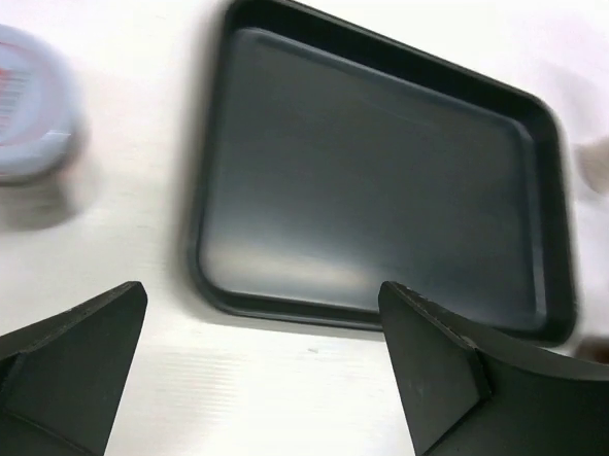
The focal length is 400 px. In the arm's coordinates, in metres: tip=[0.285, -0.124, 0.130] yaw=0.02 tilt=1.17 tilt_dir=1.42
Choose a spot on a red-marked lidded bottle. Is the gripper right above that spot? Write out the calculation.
Red-marked lidded bottle: at (3, 97)
Where the gripper would land: (200, 317)
Error right in the image: about -0.098 m
Error up in the image: about 0.071 m
Image right, in the arm's axes = (cos(yaw), sin(yaw)) = (cos(0.02), sin(0.02)) = (1.000, 0.020)
Image up, in the arm's axes = (-sin(yaw), cos(yaw)) = (-0.020, 1.000)
Move = error right * image right + error up * image up = -0.098 * (1.000, 0.020) + 0.071 * (-0.020, 1.000) = (-0.099, 0.069) m
New position = tip + move = (0.285, -0.124) + (-0.099, 0.069) = (0.186, -0.055) m
Distance to move = sqrt((-0.099)^2 + 0.069^2) = 0.121 m
Lined up (within 0.02 m)? 0.121 >= 0.02, so no
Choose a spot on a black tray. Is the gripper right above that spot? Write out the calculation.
Black tray: at (364, 179)
Where the gripper would land: (200, 317)
Error right in the image: about 0.125 m
Error up in the image: about 0.111 m
Image right, in the arm's axes = (cos(yaw), sin(yaw)) = (cos(0.02), sin(0.02)) = (1.000, 0.020)
Image up, in the arm's axes = (-sin(yaw), cos(yaw)) = (-0.020, 1.000)
Move = error right * image right + error up * image up = 0.125 * (1.000, 0.020) + 0.111 * (-0.020, 1.000) = (0.123, 0.114) m
New position = tip + move = (0.285, -0.124) + (0.123, 0.114) = (0.408, -0.010) m
Distance to move = sqrt(0.123^2 + 0.114^2) = 0.168 m
Lined up (within 0.02 m)? 0.168 >= 0.02, so no
